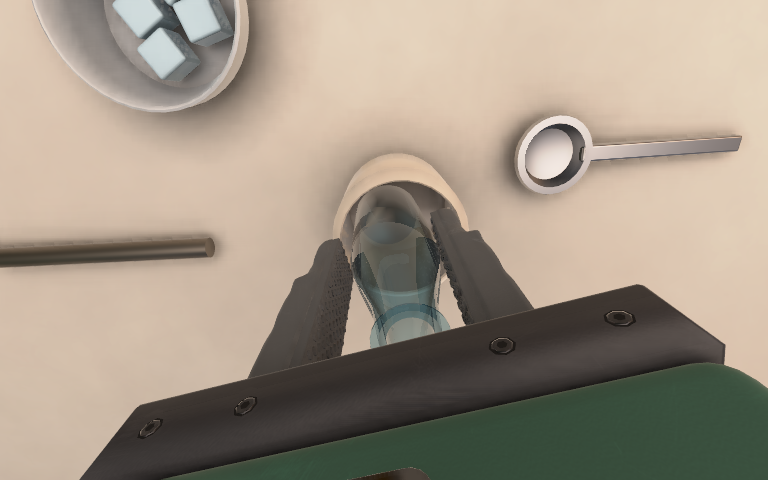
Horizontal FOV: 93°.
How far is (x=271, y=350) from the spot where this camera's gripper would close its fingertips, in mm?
93

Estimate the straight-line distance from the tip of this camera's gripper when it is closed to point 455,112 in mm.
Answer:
130

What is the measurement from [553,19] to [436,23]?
7.7cm

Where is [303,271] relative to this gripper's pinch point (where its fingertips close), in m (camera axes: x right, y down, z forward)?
(-0.071, 0.024, 0.121)

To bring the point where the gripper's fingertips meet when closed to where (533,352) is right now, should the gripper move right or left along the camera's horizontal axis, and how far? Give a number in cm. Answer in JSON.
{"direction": "right", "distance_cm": 2.2}

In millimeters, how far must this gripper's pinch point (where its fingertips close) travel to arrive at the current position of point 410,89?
129

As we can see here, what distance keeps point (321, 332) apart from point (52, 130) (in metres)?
0.286

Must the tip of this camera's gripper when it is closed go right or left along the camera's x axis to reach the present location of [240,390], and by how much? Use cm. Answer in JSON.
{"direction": "left", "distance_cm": 3.3}

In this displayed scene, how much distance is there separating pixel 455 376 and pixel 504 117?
0.241 m

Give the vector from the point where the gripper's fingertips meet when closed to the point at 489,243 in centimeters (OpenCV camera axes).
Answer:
(8.4, 0.0, 11.3)

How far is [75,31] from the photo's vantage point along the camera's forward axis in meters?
0.221

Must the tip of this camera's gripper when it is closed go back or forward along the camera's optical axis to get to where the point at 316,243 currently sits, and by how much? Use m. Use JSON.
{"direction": "forward", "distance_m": 0.112}

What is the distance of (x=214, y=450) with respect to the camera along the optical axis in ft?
0.206

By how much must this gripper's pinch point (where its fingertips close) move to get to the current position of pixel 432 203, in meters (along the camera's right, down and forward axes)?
(0.035, -0.032, 0.097)

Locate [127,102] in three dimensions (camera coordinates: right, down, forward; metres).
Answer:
(-0.155, -0.083, 0.219)

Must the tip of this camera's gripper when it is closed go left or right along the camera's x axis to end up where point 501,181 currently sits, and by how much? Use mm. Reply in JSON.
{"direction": "right", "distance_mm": 87}

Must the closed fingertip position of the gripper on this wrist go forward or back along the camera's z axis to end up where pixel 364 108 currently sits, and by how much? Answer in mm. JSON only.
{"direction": "forward", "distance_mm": 73}

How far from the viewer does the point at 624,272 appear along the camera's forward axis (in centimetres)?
30.9

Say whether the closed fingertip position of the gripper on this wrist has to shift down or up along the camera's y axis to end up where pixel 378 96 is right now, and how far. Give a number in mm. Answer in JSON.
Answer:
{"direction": "up", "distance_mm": 104}

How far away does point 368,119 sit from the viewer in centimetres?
26.2
